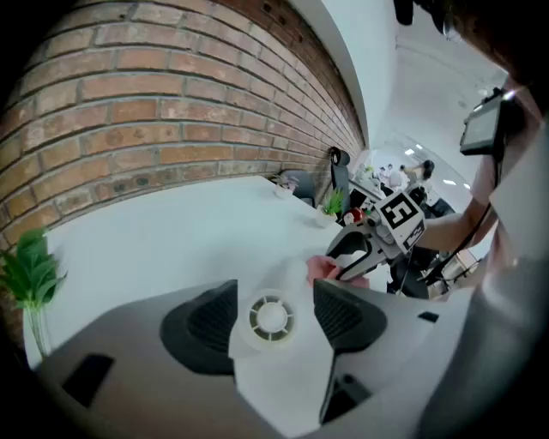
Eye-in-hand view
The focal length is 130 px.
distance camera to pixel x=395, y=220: 168 mm
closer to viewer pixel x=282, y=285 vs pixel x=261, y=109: pixel x=282, y=285
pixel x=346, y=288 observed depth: 52 mm
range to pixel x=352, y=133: 1245 mm
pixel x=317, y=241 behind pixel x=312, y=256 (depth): 69 mm
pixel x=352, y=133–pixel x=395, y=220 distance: 1656 mm
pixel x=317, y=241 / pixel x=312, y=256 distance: 78 mm
